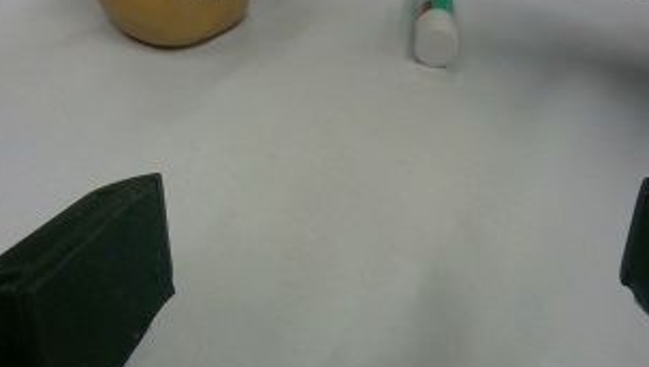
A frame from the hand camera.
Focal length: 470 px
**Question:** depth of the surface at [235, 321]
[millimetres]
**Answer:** 159mm

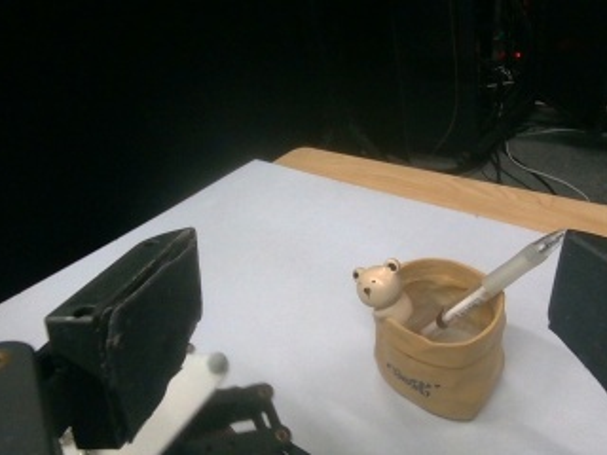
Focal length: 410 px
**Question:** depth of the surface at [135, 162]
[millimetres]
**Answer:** 1102mm

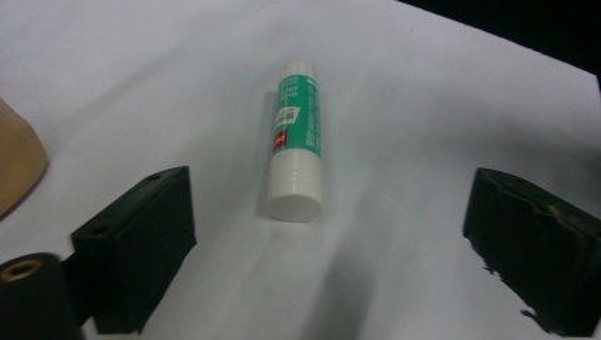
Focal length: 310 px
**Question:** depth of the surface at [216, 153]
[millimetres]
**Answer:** 168mm

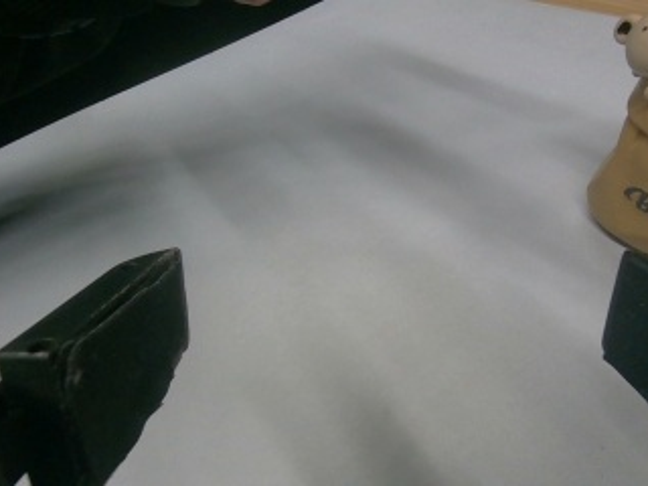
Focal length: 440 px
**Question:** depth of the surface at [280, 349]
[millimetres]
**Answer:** 208mm

